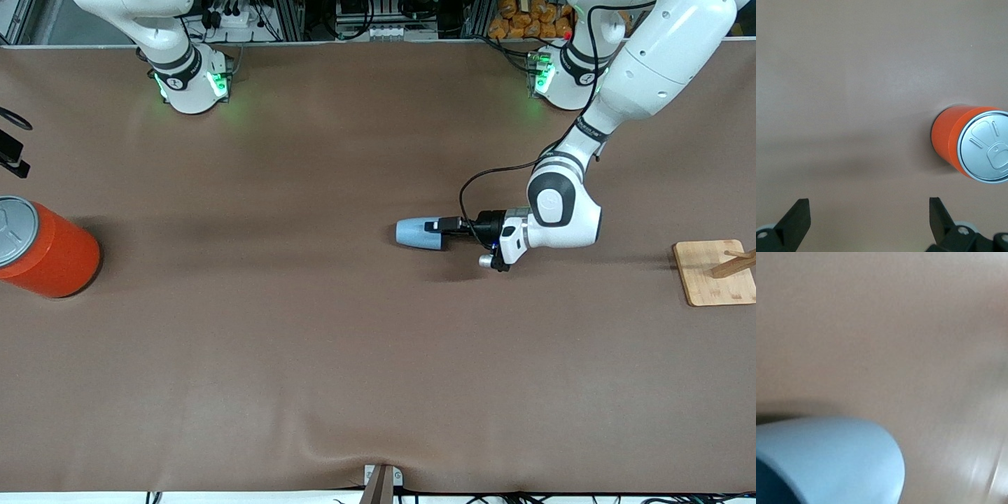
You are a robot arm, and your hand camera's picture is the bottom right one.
Distance of the spot at pixel column 835, row 303 from the lens?

From the lens, the spot at pixel column 835, row 303 is about 22.2 centimeters away.

How far away does the spot at pixel column 760, row 374 sit from the point where this was shot?

From the viewpoint of this photo, the spot at pixel column 760, row 374 is 18.8 centimeters away.

Judging from the image, how far is the spot at pixel column 760, row 374 from the cup @ column 838, row 460?

A string stretched from the spot at pixel column 760, row 374 to the cup @ column 838, row 460 would measure 5.8 centimeters.

How much farther from the camera is the spot at pixel column 878, row 446 than the cup @ column 838, row 460?

The camera's distance to the spot at pixel column 878, row 446 is greater than its distance to the cup @ column 838, row 460 by 3.8 centimeters.

Length of the straight line joining the spot at pixel column 878, row 446 and the spot at pixel column 812, row 323?

A string stretched from the spot at pixel column 878, row 446 to the spot at pixel column 812, row 323 would measure 6.8 centimeters.

How far does the spot at pixel column 907, row 441 lie from the point of view of this shot?

The image puts the spot at pixel column 907, row 441 at a depth of 38.4 centimeters.

